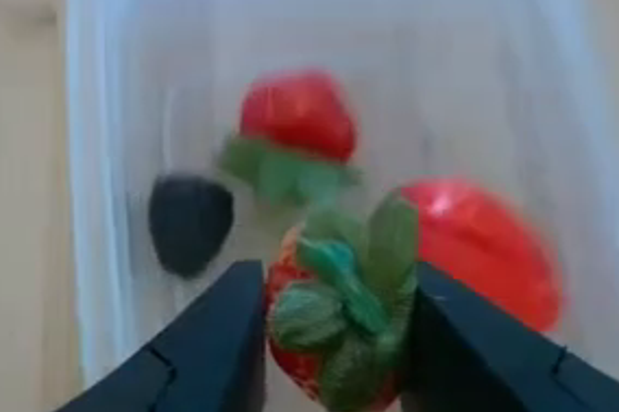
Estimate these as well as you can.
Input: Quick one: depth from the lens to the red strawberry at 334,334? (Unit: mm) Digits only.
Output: 91
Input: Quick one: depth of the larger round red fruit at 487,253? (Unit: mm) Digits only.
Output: 161
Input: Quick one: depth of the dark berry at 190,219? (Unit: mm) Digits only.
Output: 187
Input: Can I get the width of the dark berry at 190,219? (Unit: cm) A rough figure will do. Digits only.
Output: 2
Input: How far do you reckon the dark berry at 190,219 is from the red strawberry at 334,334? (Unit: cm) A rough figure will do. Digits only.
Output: 10
